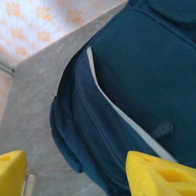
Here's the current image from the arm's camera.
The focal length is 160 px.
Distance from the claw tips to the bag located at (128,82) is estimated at 162 millimetres.
